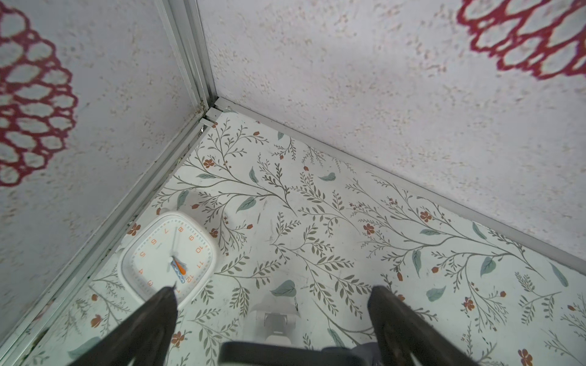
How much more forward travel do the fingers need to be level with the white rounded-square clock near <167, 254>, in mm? 112
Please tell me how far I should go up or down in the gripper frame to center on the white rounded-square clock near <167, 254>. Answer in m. 0.088 down
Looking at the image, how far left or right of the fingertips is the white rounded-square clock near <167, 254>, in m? 0.127 to the left
